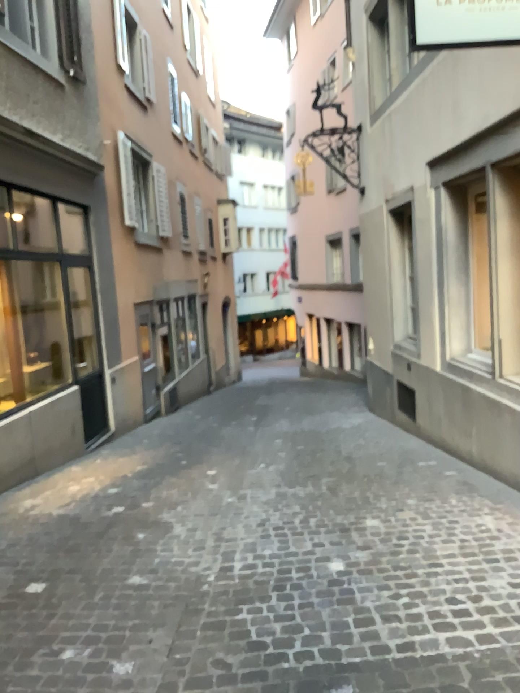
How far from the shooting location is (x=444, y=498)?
4.12 m

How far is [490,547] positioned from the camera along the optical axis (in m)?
3.24

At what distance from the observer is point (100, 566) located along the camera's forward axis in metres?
3.41

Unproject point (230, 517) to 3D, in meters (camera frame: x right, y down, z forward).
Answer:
(-0.20, 1.27, 4.17)

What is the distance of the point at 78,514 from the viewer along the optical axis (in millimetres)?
4461

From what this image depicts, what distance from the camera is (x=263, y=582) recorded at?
3.05 metres

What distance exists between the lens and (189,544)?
12.1ft

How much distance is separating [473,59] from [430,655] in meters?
4.13

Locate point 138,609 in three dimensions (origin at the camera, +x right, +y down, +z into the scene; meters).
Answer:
(-0.59, 1.32, 2.85)

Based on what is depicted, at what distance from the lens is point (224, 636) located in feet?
8.30

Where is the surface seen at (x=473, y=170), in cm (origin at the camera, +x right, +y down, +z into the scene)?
(171, -134, 462)

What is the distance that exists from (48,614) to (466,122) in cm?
437

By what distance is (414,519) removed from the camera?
3.75m

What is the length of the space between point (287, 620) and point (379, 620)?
1.34 feet

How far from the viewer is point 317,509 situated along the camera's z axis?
13.7 ft
